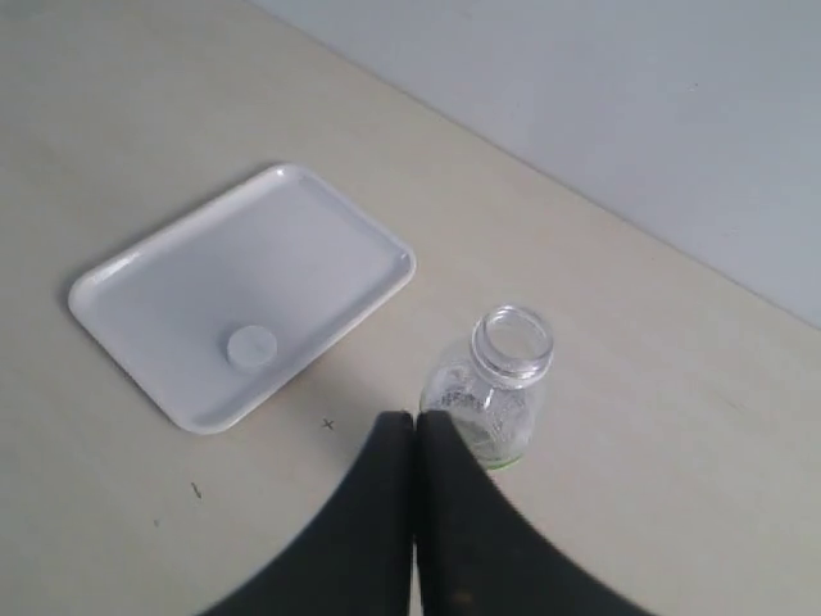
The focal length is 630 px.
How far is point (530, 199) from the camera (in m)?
0.696
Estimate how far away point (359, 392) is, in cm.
52.5
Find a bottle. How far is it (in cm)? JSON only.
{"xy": [489, 381], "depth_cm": 31.6}
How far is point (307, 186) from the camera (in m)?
0.655
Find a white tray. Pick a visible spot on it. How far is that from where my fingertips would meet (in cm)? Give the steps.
Where the fingertips would meet: pixel (417, 460), depth: about 12.0 cm
White tray: pixel (214, 308), depth: about 55.2 cm
Ahead = object depth - fingertip depth = 55.2 - 12.0 = 43.2 cm
Right of the fingertips: about -17.0 cm
Down from the fingertips: about -1.1 cm
Distance = sqrt(ahead^2 + right^2 + down^2) = sqrt(43.2^2 + (-17.0)^2 + (-1.1)^2) = 46.4 cm
